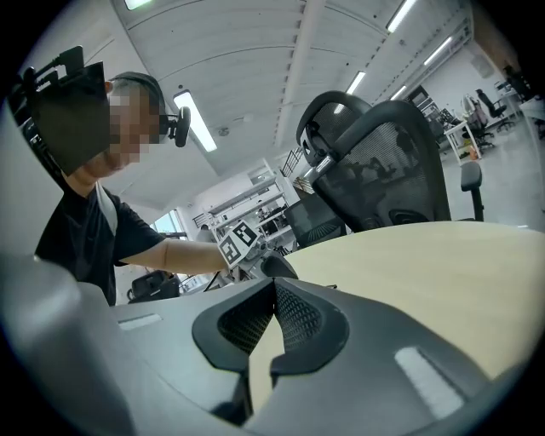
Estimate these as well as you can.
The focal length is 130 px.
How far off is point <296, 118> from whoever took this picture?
279 centimeters
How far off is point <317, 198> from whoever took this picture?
126 centimeters
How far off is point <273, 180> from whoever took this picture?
327 centimeters
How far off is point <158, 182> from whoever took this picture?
226 centimeters
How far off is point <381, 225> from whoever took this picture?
38 centimeters
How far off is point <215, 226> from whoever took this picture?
272 centimeters
